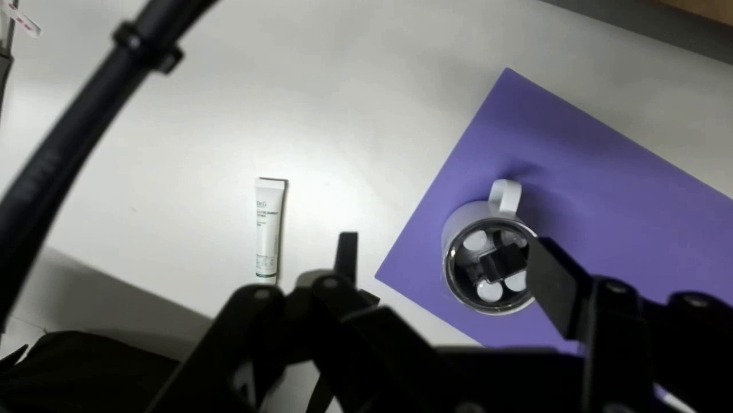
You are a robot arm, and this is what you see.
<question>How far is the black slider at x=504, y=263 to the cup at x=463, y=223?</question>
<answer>4.8 centimeters</answer>
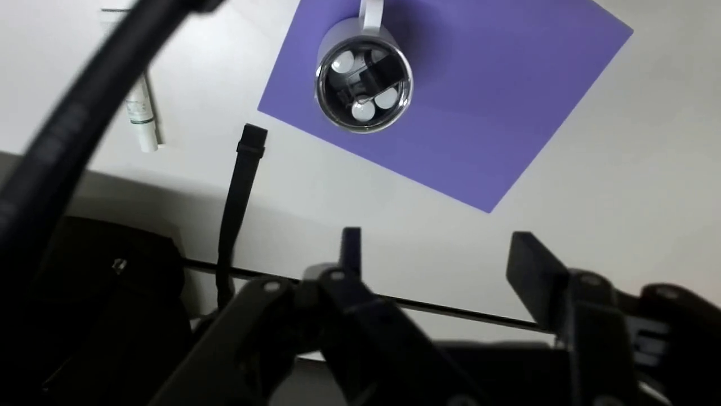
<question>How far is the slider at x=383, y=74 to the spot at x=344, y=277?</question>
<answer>27.6 centimeters</answer>
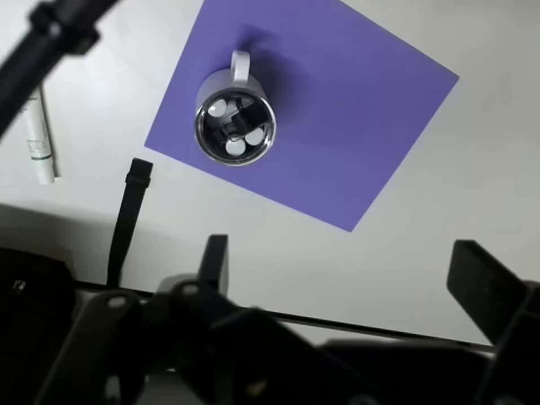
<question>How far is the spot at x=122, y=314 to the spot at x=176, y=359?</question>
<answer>2.4 centimeters</answer>
